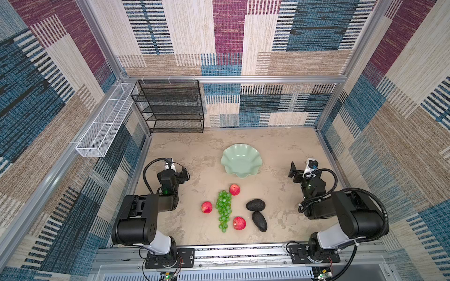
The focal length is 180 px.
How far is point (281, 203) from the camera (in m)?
0.901
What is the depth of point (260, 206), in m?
0.836
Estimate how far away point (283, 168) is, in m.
1.032
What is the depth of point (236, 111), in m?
1.167
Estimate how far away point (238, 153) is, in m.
1.060
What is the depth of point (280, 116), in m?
1.221
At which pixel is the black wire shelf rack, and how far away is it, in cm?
(166, 106), 112.9 cm
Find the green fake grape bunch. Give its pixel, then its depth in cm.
(223, 204), 85.1 cm
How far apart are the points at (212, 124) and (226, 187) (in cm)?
48.7
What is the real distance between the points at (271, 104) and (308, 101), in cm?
22.9
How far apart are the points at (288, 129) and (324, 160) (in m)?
0.305
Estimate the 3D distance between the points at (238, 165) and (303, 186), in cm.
37.9
